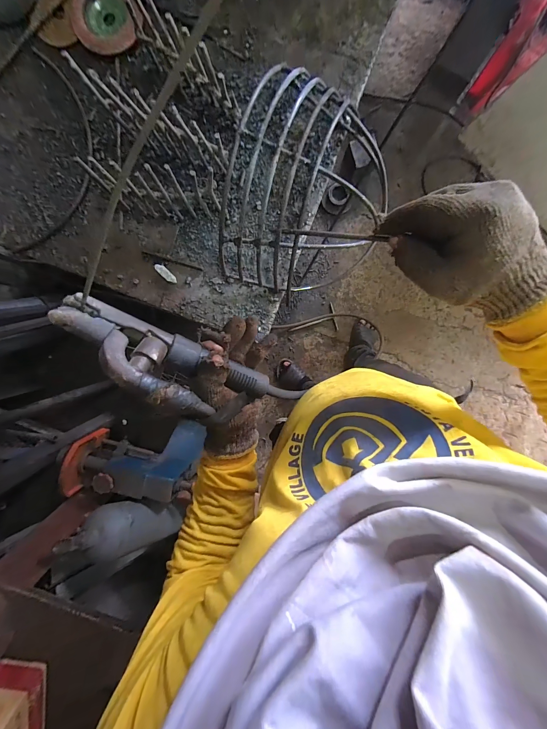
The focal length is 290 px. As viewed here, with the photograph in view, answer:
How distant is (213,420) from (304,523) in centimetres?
16.5

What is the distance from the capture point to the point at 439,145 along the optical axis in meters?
1.17

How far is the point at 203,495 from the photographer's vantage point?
358mm

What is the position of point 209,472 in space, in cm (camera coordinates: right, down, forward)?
(-7.8, 13.1, 35.0)

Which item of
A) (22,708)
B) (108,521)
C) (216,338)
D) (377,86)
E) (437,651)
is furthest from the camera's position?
(377,86)

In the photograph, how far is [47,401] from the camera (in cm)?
97.3

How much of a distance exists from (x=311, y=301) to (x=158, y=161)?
0.94 meters

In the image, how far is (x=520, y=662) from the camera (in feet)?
0.40

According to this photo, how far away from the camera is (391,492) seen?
180 mm

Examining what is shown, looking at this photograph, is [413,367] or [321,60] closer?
[321,60]

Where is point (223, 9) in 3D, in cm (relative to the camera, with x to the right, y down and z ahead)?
(-6.4, -45.4, 37.0)

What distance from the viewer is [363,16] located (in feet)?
1.20

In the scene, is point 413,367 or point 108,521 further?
point 413,367

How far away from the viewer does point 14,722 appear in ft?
1.82

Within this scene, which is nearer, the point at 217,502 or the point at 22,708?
the point at 217,502

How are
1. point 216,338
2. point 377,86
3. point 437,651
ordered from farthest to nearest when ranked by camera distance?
point 377,86
point 216,338
point 437,651

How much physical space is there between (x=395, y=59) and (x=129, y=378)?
1.62m

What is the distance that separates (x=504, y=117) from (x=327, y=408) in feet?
4.39

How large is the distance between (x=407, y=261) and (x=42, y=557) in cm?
104.4

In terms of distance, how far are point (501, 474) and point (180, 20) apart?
0.59 metres

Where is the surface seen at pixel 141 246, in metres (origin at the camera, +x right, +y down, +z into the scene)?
(-0.184, -0.164, 0.402)

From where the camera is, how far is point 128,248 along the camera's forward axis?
1.323 feet

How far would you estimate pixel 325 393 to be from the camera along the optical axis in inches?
14.92
